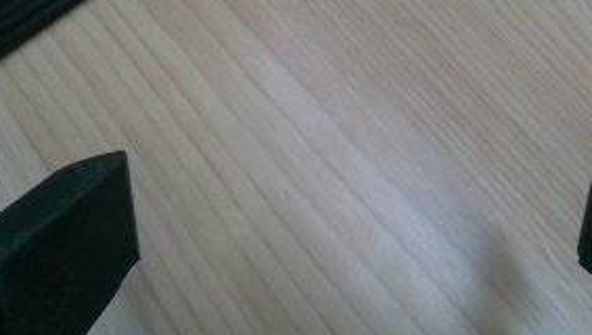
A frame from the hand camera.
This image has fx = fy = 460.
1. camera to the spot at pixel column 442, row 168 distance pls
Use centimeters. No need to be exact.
Its depth is about 13 centimeters.
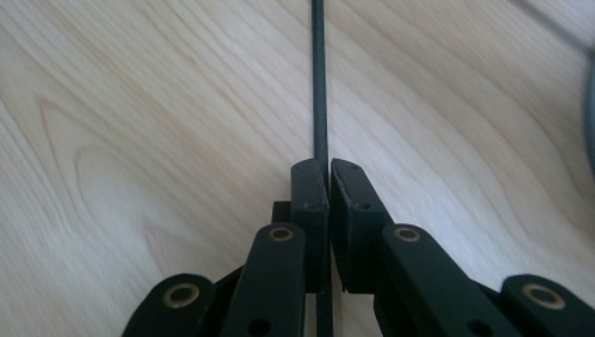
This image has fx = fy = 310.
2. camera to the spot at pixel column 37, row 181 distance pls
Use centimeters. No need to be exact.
Its depth is about 12 centimeters.
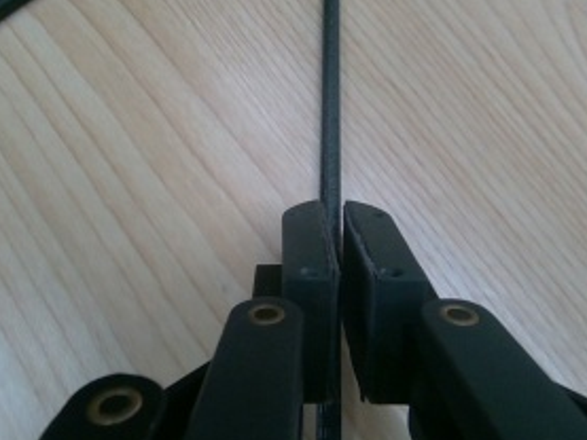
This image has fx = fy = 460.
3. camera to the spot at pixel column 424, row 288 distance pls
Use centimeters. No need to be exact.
Its depth is about 7 centimeters.
